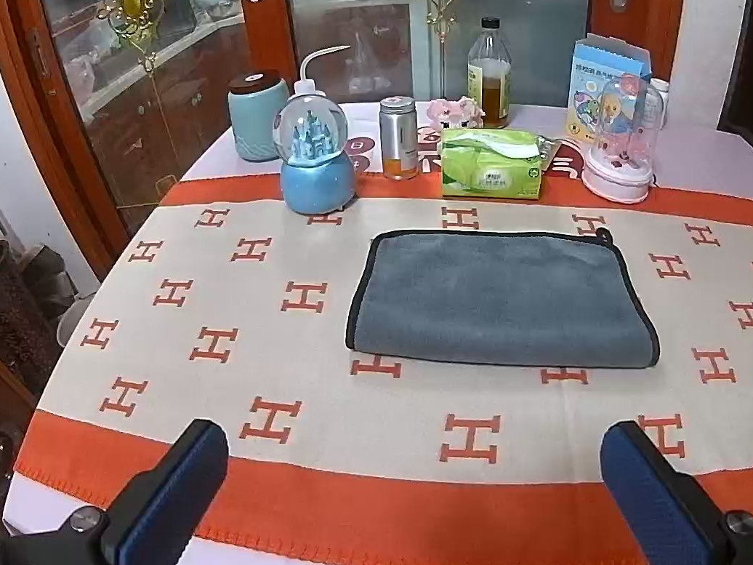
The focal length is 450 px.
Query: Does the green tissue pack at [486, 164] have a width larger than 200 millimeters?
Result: no
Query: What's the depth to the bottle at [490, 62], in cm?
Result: 66.9 centimeters, roughly.
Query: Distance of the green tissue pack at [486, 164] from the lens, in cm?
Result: Around 55.8 centimeters.
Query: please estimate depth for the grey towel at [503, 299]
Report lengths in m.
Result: It's roughly 0.450 meters from the lens.
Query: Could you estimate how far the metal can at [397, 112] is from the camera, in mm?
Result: Estimated at 572 millimeters.
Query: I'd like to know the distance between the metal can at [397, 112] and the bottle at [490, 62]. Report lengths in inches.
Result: I get 9.0 inches.
